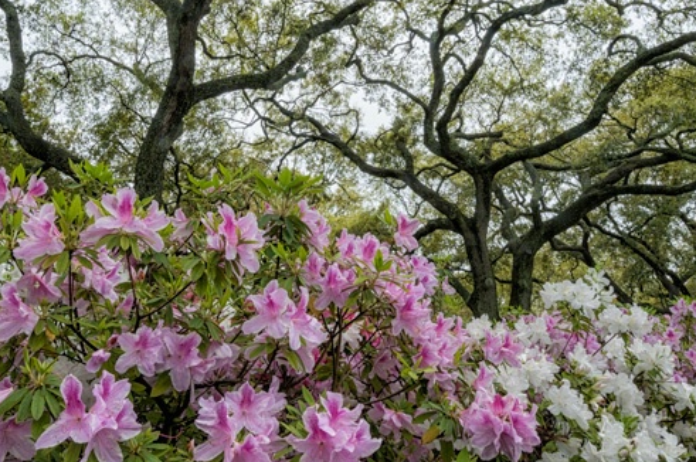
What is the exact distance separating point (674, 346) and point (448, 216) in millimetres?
7316

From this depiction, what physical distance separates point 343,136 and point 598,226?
18.7 ft

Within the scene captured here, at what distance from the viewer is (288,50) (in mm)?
10130

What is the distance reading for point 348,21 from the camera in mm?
9412

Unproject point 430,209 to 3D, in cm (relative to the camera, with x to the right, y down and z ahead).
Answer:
(195, -55, 1501)

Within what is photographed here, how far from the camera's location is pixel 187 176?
1.54 metres

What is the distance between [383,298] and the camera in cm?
159

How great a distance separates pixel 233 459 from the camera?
3.89ft

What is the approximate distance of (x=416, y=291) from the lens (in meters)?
1.61

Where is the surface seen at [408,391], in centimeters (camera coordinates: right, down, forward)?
(16, 44, 173)

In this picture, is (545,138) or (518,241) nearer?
(518,241)

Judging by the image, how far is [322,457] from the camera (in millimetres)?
1225

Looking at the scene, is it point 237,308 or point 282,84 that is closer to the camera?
point 237,308

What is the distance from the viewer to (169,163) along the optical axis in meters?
11.1

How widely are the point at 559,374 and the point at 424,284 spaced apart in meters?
0.80

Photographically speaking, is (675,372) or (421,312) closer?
(421,312)

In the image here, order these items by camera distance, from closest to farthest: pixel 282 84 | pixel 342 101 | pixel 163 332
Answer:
pixel 163 332, pixel 282 84, pixel 342 101

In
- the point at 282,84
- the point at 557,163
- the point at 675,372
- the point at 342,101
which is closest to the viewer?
the point at 675,372

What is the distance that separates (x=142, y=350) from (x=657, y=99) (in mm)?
11664

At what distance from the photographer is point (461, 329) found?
194cm

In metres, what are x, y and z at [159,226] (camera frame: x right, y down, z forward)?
(-0.41, -0.01, 1.29)

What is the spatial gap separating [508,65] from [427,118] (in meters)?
2.92

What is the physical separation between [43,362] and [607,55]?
34.4 ft
